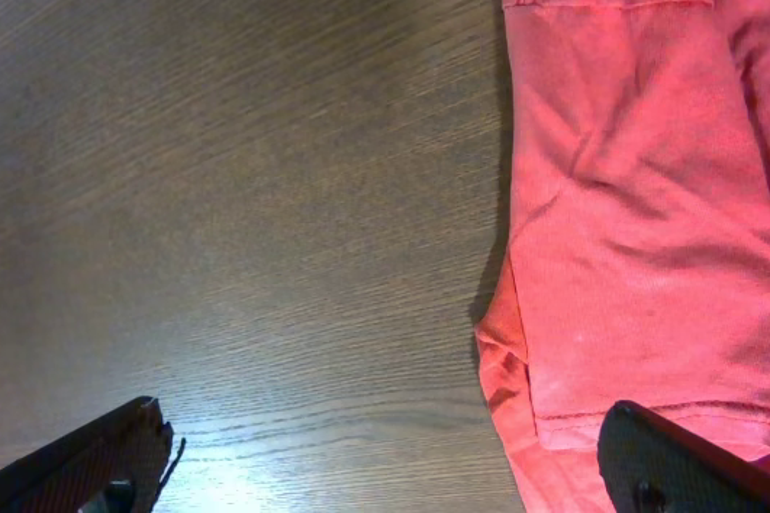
Relative to the jaws, the side-to-side position of the red cloth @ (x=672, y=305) is 11.8 centimeters to the right.
The gripper's remaining advance to be level with the red cloth is 9.4 centimeters.
